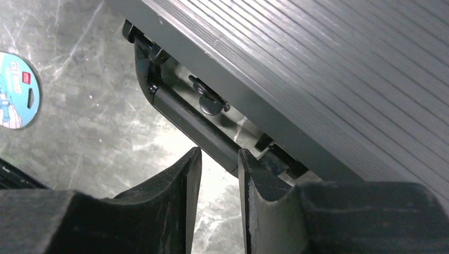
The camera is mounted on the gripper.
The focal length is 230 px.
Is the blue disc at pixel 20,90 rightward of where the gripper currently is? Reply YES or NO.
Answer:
NO
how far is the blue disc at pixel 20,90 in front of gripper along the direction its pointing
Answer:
Looks like 4.1 in.
